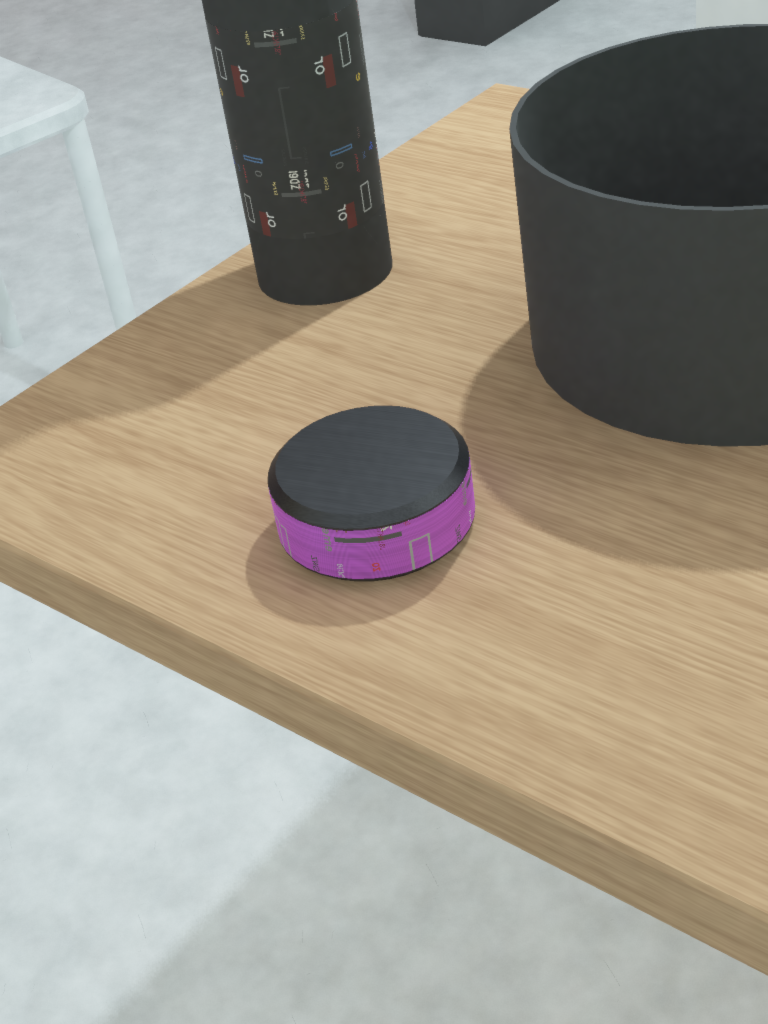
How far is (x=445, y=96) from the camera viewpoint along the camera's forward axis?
8.758 ft

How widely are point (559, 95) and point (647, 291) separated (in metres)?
0.152

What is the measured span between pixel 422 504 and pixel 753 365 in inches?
6.09

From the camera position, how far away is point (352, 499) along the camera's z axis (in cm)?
58.2

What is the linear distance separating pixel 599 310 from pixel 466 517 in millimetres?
109

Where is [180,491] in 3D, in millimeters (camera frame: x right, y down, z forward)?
(-93, -9, 662)

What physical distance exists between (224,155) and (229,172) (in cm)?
7.7

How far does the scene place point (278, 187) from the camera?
2.440ft

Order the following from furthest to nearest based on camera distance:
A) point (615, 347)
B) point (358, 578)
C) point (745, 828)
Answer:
point (615, 347) → point (358, 578) → point (745, 828)

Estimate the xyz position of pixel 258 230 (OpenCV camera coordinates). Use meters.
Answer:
(-0.066, -0.149, 0.770)

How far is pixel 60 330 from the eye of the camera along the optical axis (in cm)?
214.8

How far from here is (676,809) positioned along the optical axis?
0.483 meters

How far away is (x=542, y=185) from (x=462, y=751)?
0.249 m

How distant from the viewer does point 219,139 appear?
2643mm

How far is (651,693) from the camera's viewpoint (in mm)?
526

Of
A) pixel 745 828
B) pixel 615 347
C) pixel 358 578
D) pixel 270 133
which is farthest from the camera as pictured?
pixel 270 133

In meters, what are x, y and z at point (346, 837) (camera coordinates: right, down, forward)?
(-0.034, 0.296, 1.323)

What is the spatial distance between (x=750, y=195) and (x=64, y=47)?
2683mm

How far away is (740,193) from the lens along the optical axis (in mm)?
766

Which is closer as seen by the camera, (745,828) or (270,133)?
(745,828)

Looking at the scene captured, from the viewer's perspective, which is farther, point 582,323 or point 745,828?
point 582,323

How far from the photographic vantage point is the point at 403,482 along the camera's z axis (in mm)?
587
